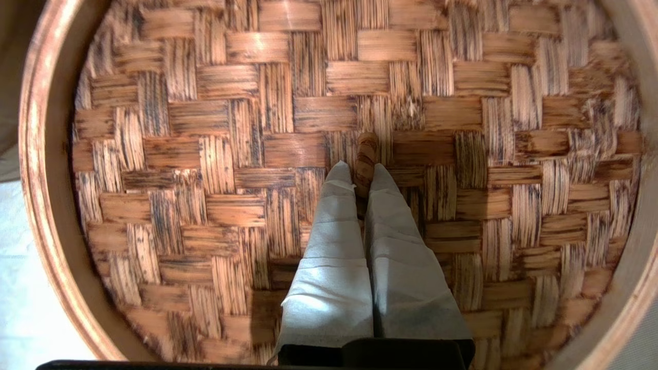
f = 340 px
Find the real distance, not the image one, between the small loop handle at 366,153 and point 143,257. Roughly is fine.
Approximately 11 centimetres.
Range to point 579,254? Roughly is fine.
15 centimetres or so.
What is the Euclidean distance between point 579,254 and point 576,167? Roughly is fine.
Around 4 centimetres, point to point.
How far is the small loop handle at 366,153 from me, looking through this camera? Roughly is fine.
Close to 14 centimetres.
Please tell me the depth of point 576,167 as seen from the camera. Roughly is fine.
Point 576,167 sits about 14 centimetres away.
